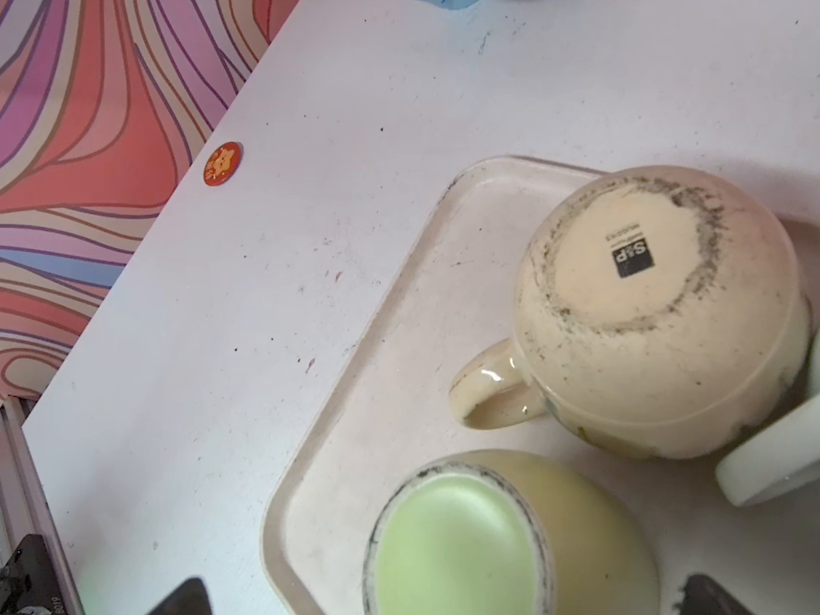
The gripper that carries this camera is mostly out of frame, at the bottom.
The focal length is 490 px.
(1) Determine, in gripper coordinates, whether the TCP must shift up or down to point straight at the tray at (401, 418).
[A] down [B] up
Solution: A
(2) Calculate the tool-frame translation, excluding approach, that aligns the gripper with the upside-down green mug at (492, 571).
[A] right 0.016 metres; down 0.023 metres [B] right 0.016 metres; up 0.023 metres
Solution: A
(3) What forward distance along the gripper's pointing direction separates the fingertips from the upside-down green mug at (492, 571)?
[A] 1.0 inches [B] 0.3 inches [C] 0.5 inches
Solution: A
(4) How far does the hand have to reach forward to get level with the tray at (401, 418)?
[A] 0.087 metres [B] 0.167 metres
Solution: B
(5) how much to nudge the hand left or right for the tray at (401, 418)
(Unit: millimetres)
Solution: Left 18 millimetres
